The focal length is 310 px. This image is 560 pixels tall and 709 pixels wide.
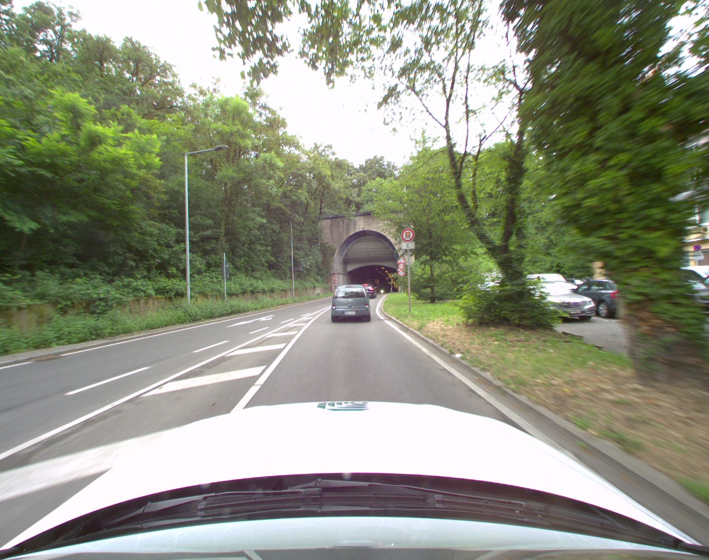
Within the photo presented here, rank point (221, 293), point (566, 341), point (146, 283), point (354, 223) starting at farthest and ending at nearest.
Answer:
point (354, 223)
point (221, 293)
point (146, 283)
point (566, 341)

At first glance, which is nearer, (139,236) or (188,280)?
(139,236)

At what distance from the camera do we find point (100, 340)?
9.45 metres

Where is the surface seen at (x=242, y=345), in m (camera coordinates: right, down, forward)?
(-3.08, 1.76, 8.32)

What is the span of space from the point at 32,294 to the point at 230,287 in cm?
1061

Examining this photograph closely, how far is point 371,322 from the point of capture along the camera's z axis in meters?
13.1

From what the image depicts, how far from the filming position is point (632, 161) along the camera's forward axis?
330 centimetres

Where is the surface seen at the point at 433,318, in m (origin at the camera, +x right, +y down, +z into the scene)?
(2.82, 1.38, 11.41)

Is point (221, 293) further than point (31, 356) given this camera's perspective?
Yes

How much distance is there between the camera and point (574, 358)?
5173 mm

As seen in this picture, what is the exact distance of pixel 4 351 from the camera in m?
7.15

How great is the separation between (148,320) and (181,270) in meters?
6.86

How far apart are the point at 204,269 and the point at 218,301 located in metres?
2.73

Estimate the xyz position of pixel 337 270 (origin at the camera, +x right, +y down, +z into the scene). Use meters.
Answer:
(-3.06, -1.57, 54.12)

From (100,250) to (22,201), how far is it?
421 cm

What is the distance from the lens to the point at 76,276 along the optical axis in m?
11.6

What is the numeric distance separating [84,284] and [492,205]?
1378cm

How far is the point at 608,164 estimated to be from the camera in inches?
133

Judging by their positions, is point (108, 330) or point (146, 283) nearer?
point (108, 330)

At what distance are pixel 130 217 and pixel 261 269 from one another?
1591cm

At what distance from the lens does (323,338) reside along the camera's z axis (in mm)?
9140

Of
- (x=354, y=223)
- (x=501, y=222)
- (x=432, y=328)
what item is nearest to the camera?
(x=501, y=222)

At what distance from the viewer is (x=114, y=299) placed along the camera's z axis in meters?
10.6
